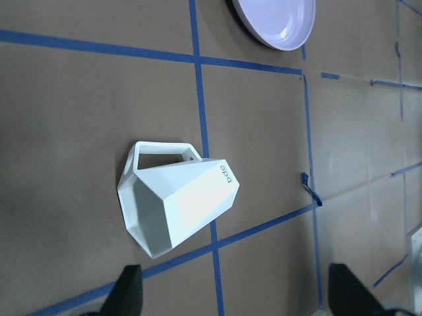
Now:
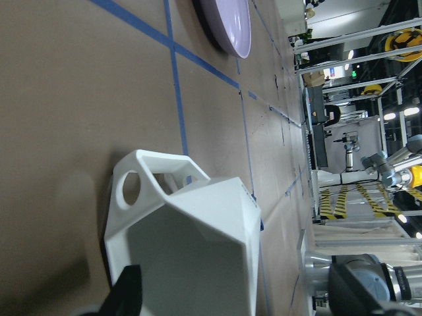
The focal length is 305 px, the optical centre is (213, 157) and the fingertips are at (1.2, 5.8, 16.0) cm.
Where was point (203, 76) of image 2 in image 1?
[238, 75]
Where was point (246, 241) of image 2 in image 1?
[163, 200]
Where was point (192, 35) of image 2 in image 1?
[227, 43]
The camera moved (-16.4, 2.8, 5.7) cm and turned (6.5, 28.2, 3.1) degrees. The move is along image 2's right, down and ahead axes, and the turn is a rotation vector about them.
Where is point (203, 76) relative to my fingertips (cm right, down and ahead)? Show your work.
In image 1: (238, 75)
Lens distortion: small
With the camera's turn undone = (238, 75) rotated by (-6.5, -28.2, -3.1) degrees = (78, 109)
Disparity in x = 78 - 203 = -125 px
Pixels from centre = 78 - 213 = -135 px
Depth = (focal length · move right - pixels from centre · move ahead) / disparity = (305 · (-16.4) - (-135) · 5.7) / (-125) = (-5002 - (-769.5)) / (-125) = -4232.5 / (-125) = 33.9 cm
Right of the camera = (x - centre x) · depth / focal length = (203 - 213) · 33.9 / 305 = -1.1 cm
Down from the camera = (y - centre y) · depth / focal length = (76 - 157) · 33.9 / 305 = -9.0 cm
From the fingertips = (right, down, depth) - fingertips = (-1.1, -9.0, 33.9) - (1.2, 5.8, 16.0) = (-2.3, -14.8, 17.9) cm
Between the fingers? no
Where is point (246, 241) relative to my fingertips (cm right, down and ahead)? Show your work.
In image 1: (163, 200)
Lens distortion: small
With the camera's turn undone = (163, 200) rotated by (-6.5, -28.2, -3.1) degrees = (-21, 260)
Disparity in x = -21 - 246 = -267 px
Pixels from centre = -21 - 213 = -234 px
Depth = (focal length · move right - pixels from centre · move ahead) / disparity = (305 · (-16.4) - (-234) · 5.7) / (-267) = (-5002 - (-1333.8)) / (-267) = -3668.2 / (-267) = 13.7 cm
Right of the camera = (x - centre x) · depth / focal length = (246 - 213) · 13.7 / 305 = 1.5 cm
Down from the camera = (y - centre y) · depth / focal length = (241 - 157) · 13.7 / 305 = 3.8 cm
From the fingertips = (right, down, depth) - fingertips = (1.5, 3.8, 13.7) - (1.2, 5.8, 16.0) = (0.3, -2.0, -2.3) cm
Between the fingers? no
